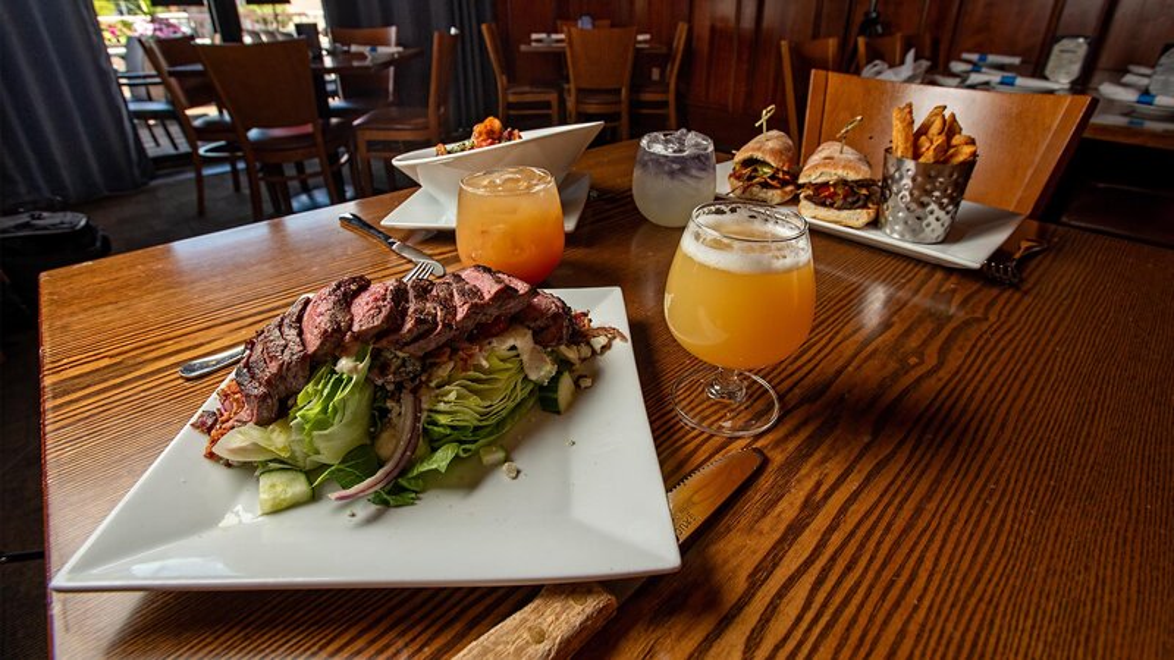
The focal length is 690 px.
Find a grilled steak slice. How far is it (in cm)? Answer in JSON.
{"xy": [273, 365], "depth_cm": 36.2}
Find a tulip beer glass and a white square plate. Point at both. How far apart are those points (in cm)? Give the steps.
Tulip beer glass: pixel (738, 311), depth ≈ 39.2 cm
White square plate: pixel (429, 539), depth ≈ 32.9 cm
Offset in the image plane ≈ 19.7 cm
Depth offset = 39.2 - 32.9 = 6.3 cm
Straight-line distance = √(offset in the image plane² + depth offset²) = √(19.7² + 6.3²) = 20.7 cm
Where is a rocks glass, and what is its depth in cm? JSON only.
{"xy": [511, 222], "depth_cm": 52.2}
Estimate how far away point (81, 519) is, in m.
0.35
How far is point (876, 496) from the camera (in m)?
0.36
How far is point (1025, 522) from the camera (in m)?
0.35
